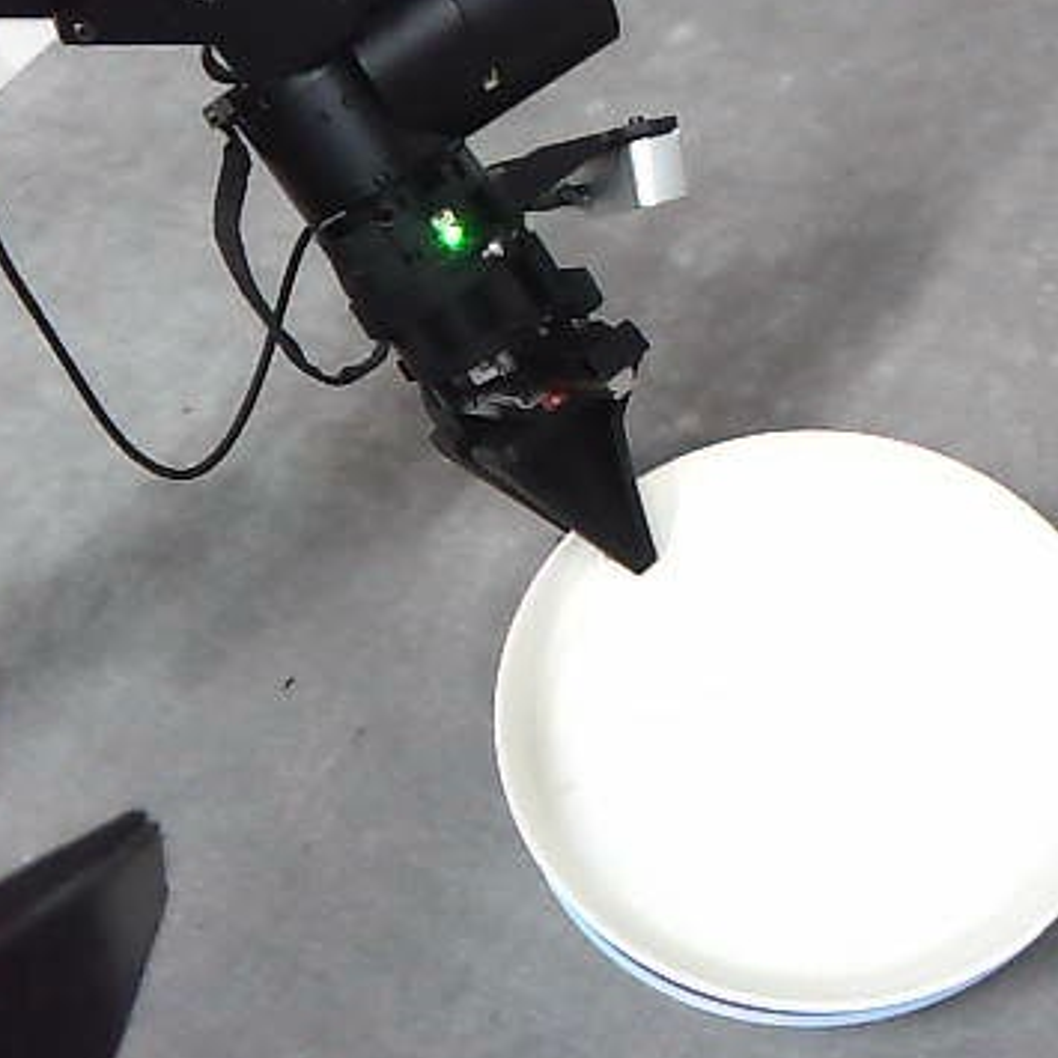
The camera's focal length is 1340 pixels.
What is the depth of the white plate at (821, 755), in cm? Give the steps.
Physical size ≈ 20.3 cm
Edge pixels: (815, 433), (815, 1014)
Size in pixels = 1014 - 433 = 581 px
Distance from the camera = focal length × physical size / size in pixels = 1340 × 20.3 / 581 = 46.8 cm
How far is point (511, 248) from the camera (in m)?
0.41
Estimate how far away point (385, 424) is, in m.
0.60
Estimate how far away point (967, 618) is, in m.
0.46
